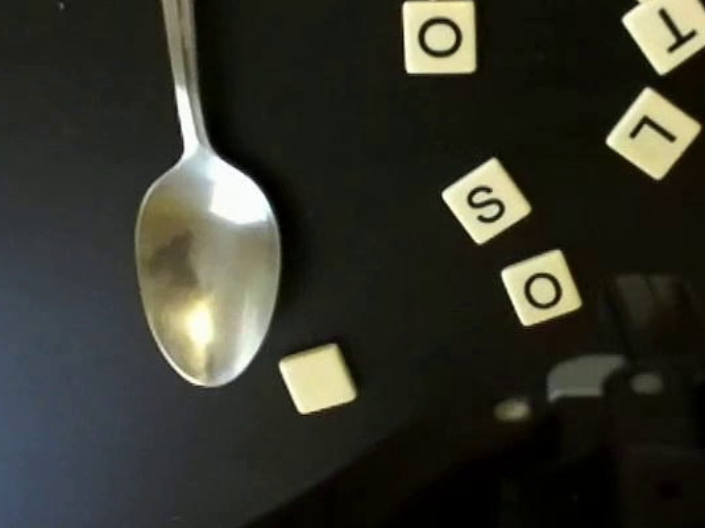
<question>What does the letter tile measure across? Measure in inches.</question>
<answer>0.8 inches</answer>
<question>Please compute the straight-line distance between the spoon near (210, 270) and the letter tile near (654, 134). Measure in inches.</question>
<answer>5.1 inches</answer>
